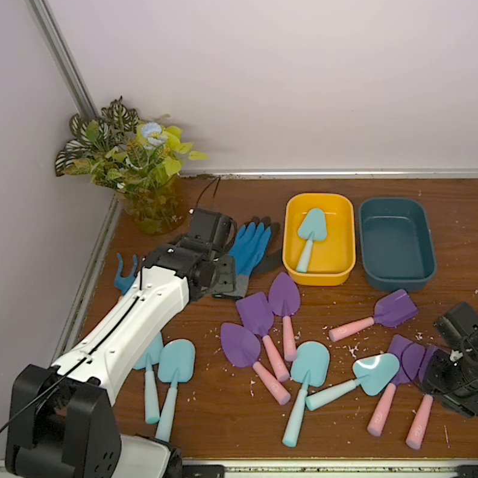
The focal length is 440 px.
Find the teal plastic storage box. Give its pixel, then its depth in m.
(395, 234), 1.089 m
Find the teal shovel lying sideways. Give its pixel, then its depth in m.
(372, 373), 0.868 m
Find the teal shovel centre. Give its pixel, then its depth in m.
(310, 363), 0.884 m
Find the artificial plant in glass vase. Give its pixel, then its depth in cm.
(138, 157), 99.6 cm
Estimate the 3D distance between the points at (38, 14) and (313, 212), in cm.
72.6
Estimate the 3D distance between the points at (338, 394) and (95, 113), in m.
0.87
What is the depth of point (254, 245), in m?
1.06
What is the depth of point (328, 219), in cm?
111.8
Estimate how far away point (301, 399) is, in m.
0.83
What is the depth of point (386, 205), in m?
1.08
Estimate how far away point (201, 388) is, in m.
0.86
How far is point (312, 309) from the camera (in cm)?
96.7
